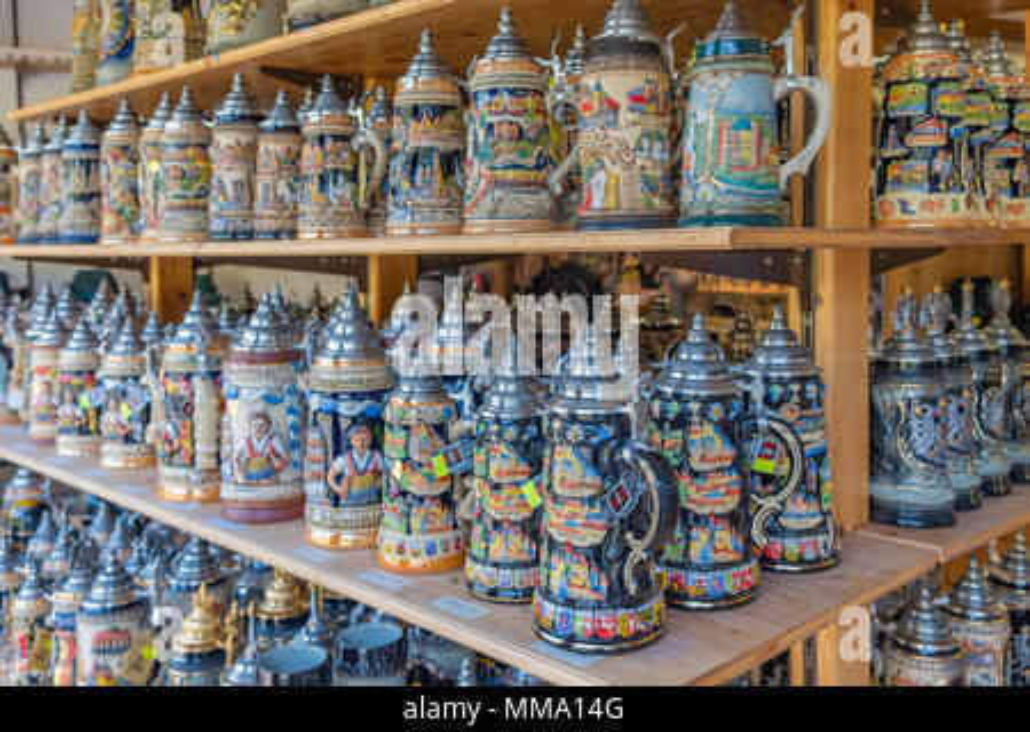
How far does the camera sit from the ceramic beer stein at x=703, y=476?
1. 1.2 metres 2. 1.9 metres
1
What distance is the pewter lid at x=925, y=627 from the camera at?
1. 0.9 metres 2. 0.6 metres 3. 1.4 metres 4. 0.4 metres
3
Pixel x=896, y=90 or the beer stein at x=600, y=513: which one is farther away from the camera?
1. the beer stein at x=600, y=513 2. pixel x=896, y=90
2
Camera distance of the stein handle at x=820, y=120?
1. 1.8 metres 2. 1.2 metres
2
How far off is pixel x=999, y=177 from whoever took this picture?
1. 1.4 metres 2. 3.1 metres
1
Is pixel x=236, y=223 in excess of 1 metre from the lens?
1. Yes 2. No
1
